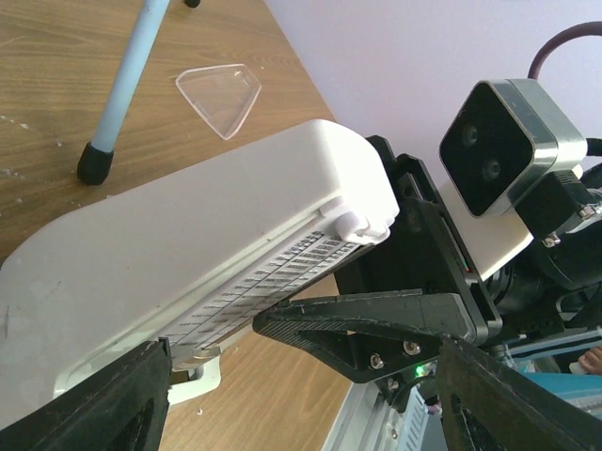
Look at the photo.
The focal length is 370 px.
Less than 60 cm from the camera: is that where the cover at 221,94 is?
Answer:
Yes
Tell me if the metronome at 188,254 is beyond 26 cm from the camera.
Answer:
No
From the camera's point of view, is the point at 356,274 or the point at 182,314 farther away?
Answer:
The point at 356,274
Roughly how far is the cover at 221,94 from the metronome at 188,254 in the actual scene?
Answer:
Approximately 36.5 cm
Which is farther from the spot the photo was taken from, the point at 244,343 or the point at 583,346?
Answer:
The point at 583,346
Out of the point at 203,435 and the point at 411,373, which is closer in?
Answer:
The point at 203,435
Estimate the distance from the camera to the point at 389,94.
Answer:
Approximately 68.1 cm
